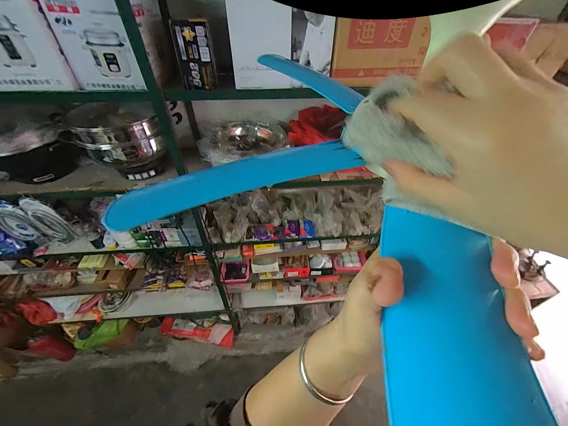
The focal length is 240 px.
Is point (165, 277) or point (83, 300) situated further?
point (83, 300)

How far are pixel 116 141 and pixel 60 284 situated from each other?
57.17 inches

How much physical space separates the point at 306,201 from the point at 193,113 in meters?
0.799

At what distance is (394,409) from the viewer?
0.124m

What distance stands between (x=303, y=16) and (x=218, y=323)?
224.3cm

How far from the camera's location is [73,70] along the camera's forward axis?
86.5 cm

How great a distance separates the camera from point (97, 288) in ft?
5.759

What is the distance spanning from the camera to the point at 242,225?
4.462 ft

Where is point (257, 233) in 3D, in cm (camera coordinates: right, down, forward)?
(-15.1, 12.0, 137.5)

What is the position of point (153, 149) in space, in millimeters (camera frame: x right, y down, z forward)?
(-579, -280, 1066)

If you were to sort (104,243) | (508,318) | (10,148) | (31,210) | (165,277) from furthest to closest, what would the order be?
1. (165,277)
2. (104,243)
3. (31,210)
4. (10,148)
5. (508,318)

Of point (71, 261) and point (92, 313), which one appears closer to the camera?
point (71, 261)

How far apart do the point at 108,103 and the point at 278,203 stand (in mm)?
949

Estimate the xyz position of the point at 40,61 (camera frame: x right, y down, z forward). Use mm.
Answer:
(-844, -523, 829)

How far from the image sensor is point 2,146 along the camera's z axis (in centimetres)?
100.0

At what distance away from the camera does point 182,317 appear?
218.9 centimetres

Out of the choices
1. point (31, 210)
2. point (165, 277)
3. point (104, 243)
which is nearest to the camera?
point (31, 210)

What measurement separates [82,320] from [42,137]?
1704 millimetres

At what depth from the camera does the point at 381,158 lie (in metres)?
0.176

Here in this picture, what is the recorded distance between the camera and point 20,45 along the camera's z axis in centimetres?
79.6

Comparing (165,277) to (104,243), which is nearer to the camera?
(104,243)

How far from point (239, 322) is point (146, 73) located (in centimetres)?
194.2

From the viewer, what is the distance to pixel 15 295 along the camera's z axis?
5.628 ft
